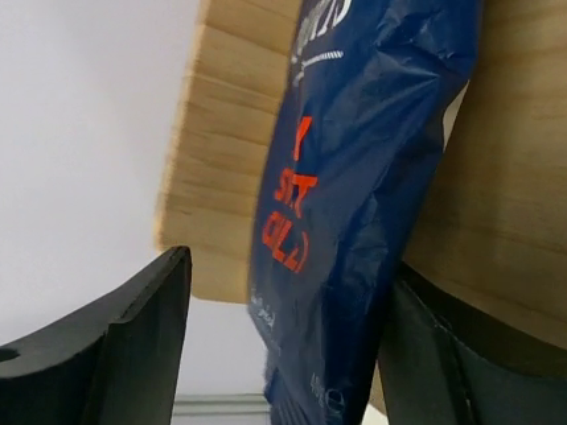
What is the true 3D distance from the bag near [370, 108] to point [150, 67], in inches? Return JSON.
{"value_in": 11.4}

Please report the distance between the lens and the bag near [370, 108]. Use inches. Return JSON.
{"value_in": 5.0}

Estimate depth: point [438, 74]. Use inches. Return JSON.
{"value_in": 4.5}

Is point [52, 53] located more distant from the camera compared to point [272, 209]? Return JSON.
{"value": true}

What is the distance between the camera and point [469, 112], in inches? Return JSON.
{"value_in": 6.0}

